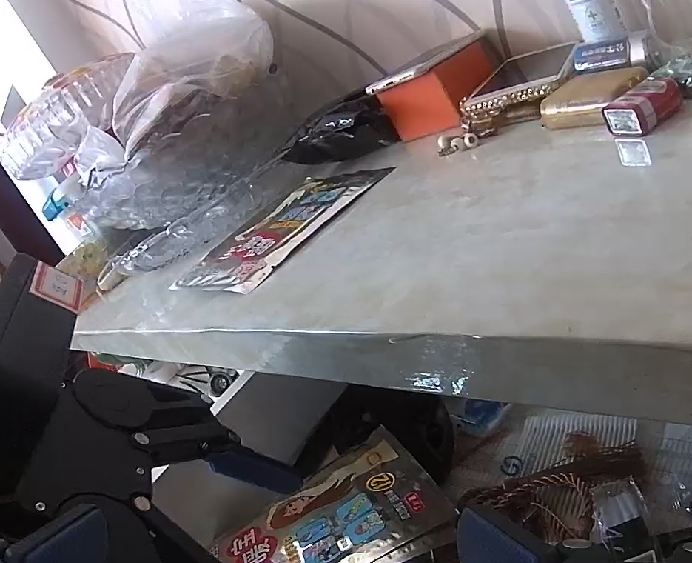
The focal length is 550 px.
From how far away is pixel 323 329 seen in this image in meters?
0.23

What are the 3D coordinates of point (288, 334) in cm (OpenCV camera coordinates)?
(-2.6, 2.4, 25.0)

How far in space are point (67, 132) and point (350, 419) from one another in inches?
21.23

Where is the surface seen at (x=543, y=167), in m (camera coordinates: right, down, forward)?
(0.100, -0.060, 0.264)

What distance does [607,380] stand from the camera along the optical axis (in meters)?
0.14

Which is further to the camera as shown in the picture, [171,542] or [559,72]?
[559,72]

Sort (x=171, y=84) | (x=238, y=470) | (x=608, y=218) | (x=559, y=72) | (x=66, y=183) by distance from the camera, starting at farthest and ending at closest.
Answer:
(x=66, y=183) → (x=171, y=84) → (x=559, y=72) → (x=238, y=470) → (x=608, y=218)

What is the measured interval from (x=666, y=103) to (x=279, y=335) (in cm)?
23.0

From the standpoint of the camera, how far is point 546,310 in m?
0.16

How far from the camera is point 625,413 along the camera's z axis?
0.14 m

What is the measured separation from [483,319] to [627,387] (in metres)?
0.05

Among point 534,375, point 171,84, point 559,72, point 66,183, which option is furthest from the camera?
point 66,183

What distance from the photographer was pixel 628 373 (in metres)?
0.13

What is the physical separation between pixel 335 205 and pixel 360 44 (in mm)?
289

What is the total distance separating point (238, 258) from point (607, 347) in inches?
11.38

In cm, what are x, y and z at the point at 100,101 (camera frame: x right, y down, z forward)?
(-30.4, -24.2, 63.7)

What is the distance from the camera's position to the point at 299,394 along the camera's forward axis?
0.39 m

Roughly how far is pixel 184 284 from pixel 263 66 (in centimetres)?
27.0

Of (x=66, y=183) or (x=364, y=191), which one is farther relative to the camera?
(x=66, y=183)

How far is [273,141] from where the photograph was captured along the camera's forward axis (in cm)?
56.1

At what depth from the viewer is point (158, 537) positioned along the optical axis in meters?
0.19

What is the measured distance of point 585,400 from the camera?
0.15 meters

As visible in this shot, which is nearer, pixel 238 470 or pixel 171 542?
pixel 171 542
